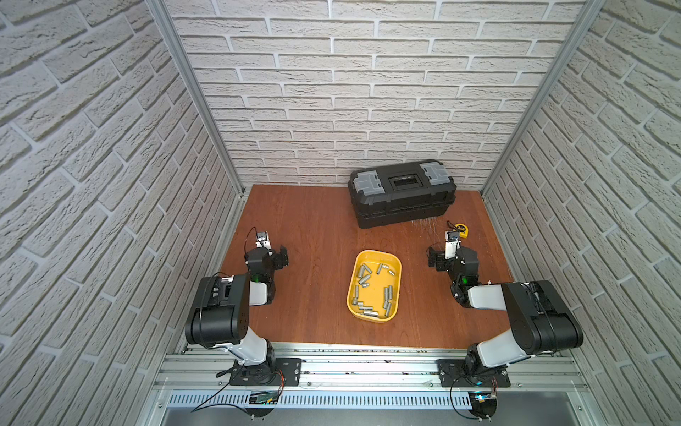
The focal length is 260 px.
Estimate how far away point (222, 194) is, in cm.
111.9
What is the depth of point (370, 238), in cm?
106.6
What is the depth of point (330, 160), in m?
1.15
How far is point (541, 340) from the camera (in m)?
0.45
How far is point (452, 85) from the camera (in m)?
0.89
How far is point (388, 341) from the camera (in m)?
0.82
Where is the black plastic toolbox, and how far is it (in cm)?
(386, 196), 97.4 cm
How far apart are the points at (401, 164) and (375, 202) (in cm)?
29.3
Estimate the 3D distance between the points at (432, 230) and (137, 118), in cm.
104.3
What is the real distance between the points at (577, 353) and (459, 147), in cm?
80.5
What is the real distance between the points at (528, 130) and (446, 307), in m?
0.74
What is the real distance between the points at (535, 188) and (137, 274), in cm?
127.9
